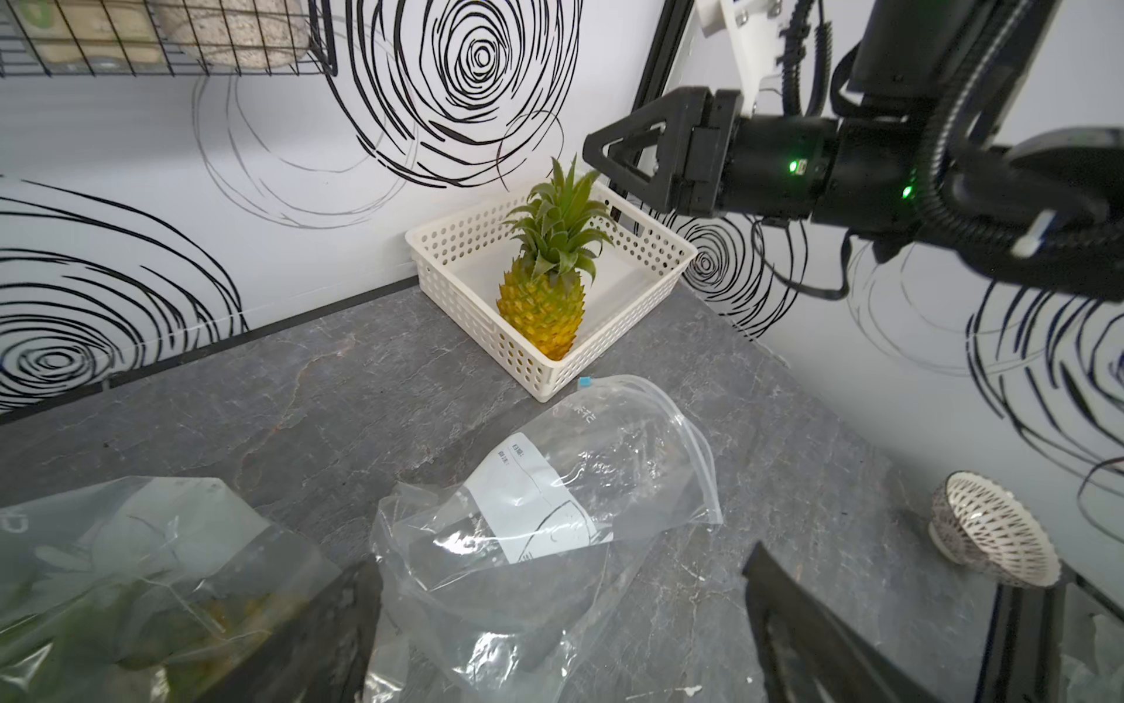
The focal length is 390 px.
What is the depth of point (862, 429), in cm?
59.9
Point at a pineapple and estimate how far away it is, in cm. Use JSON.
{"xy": [540, 303], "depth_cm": 41.1}
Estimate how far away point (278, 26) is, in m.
0.19
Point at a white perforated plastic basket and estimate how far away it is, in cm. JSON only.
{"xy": [466, 247], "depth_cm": 56.1}
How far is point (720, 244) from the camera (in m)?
0.66
